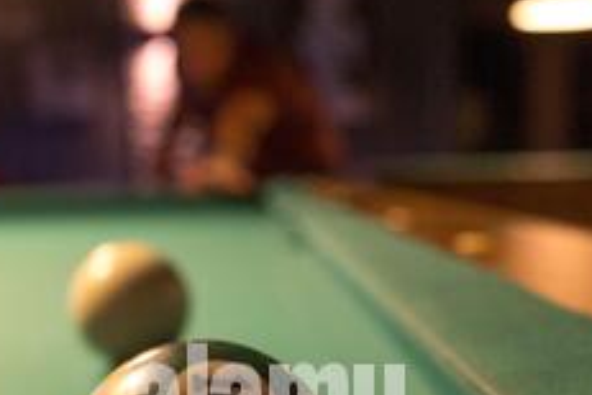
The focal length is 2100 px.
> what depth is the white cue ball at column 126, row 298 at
0.988m
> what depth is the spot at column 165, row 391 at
0.644m
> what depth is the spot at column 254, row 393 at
0.645m
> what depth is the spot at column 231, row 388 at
0.645m
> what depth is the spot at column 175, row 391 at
0.642m
